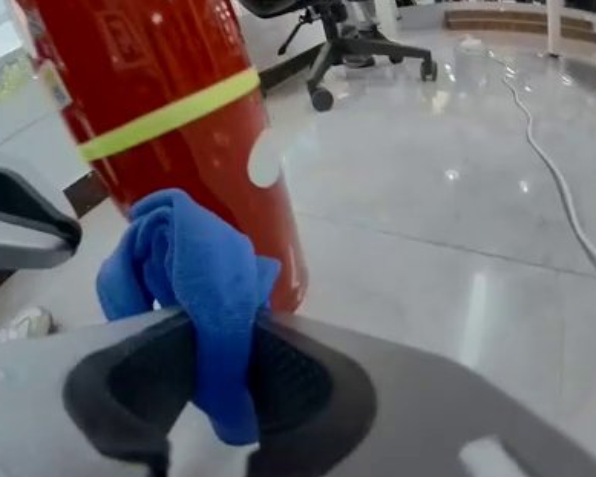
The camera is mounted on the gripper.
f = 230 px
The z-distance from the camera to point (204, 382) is 10.0cm.
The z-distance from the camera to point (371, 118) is 50.3cm.
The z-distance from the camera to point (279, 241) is 16.0cm.
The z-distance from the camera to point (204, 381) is 10.0cm.
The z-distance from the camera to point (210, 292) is 8.9cm.
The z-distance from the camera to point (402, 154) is 38.1cm.
